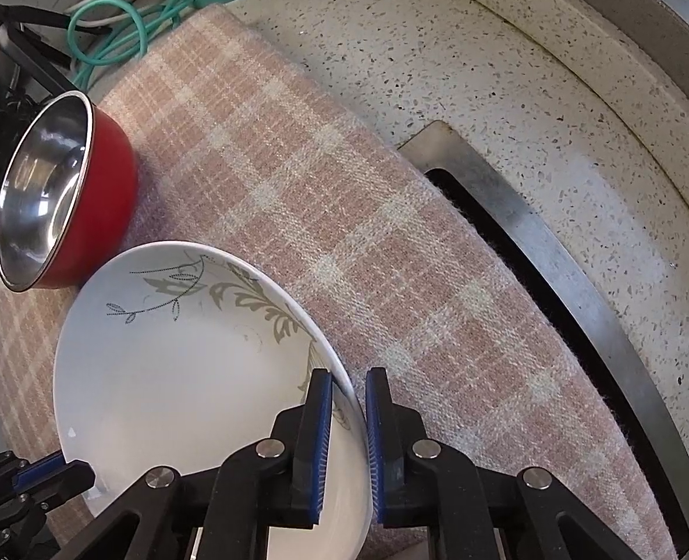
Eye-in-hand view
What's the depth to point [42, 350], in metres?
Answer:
0.195 m
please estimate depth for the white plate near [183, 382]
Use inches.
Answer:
6.3 in
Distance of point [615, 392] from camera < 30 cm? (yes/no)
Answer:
yes
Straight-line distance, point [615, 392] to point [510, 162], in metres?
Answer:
0.135 m
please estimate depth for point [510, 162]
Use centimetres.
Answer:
16.9 cm
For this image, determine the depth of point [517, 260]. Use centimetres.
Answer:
16.1 cm
